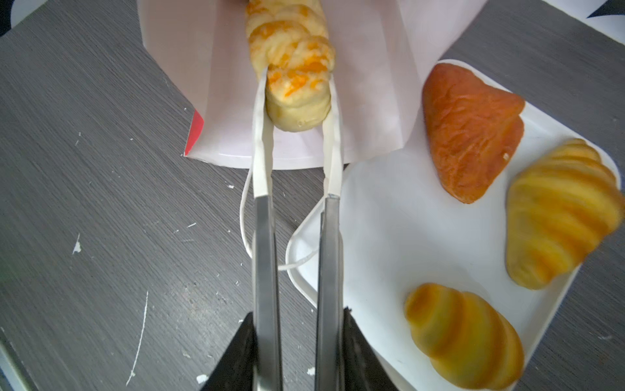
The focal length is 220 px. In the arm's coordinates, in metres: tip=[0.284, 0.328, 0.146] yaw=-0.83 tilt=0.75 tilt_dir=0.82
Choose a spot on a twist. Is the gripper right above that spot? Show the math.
Twist: at (293, 85)
Spot straight below the gripper: (306, 290)
Gap right in the picture ≈ 0.000 m
Gap up in the picture ≈ 0.113 m
Picture right, in the arm's axes = (cos(yaw), sin(yaw)) = (cos(-0.83), sin(-0.83)) = (0.675, -0.738)
Picture up, in the arm's axes = (-sin(yaw), cos(yaw)) = (0.738, 0.675)
Move = gap right × picture right + gap up × picture up = 0.000 × (0.675, -0.738) + 0.113 × (0.738, 0.675) = (0.083, 0.076) m
Target = tip + move = (0.284, 0.328) + (0.083, 0.076) = (0.367, 0.404) m
Distance to move = √(0.083² + 0.076²) = 0.113 m
Lined up (within 0.02 m)? 0.113 ≥ 0.02, so no
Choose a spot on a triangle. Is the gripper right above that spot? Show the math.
Triangle: at (469, 136)
Spot straight below the gripper: (306, 290)
Gap right in the picture ≈ 0.157 m
Gap up in the picture ≈ 0.130 m
Picture right, in the arm's axes = (cos(yaw), sin(yaw)) = (cos(-0.83), sin(-0.83)) = (0.675, -0.738)
Picture up, in the arm's axes = (-sin(yaw), cos(yaw)) = (0.738, 0.675)
Move = gap right × picture right + gap up × picture up = 0.157 × (0.675, -0.738) + 0.130 × (0.738, 0.675) = (0.202, -0.028) m
Target = tip + move = (0.284, 0.328) + (0.202, -0.028) = (0.486, 0.300) m
Distance to move = √(0.202² + (-0.028)²) = 0.204 m
Lined up (within 0.02 m)? 0.204 ≥ 0.02, so no
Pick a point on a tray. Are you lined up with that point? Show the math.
Tray: at (389, 220)
Spot straight below the gripper: (306, 290)
Gap right in the picture ≈ 0.089 m
Gap up in the picture ≈ 0.063 m
Picture right, in the arm's axes = (cos(yaw), sin(yaw)) = (cos(-0.83), sin(-0.83)) = (0.675, -0.738)
Picture up, in the arm's axes = (-sin(yaw), cos(yaw)) = (0.738, 0.675)
Move = gap right × picture right + gap up × picture up = 0.089 × (0.675, -0.738) + 0.063 × (0.738, 0.675) = (0.107, -0.023) m
Target = tip + move = (0.284, 0.328) + (0.107, -0.023) = (0.391, 0.305) m
Distance to move = √(0.107² + (-0.023)²) = 0.109 m
Lined up (within 0.02 m)? 0.109 ≥ 0.02, so no
